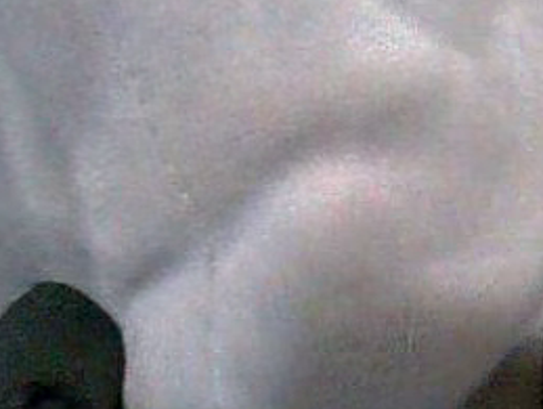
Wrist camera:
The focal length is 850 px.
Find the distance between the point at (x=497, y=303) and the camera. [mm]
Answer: 77 millimetres
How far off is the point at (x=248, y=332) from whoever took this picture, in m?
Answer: 0.074 metres
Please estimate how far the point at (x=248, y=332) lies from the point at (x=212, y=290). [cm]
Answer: 0.5 centimetres
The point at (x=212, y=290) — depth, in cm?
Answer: 7.6 centimetres
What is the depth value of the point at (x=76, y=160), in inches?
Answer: 3.3 inches
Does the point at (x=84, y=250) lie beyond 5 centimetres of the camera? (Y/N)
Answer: Y
